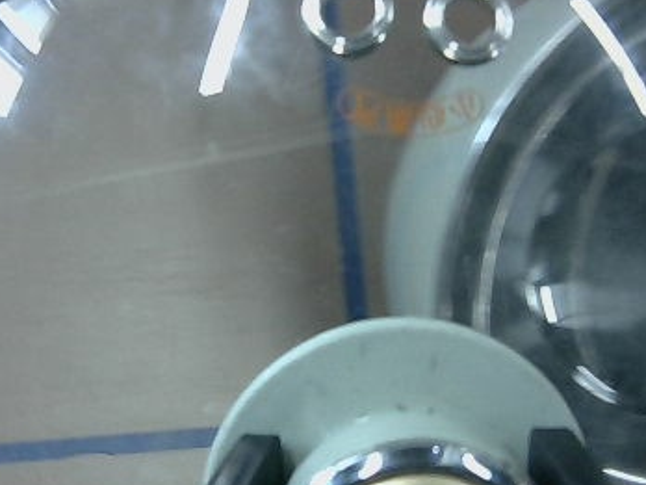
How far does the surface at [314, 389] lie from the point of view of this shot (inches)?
5.6 in
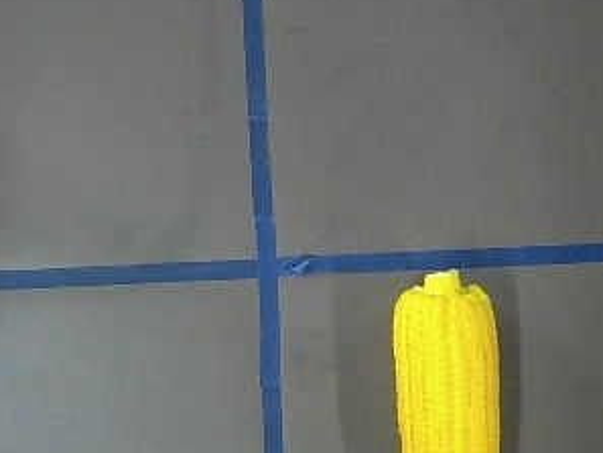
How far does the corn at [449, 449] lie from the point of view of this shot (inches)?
17.6 in
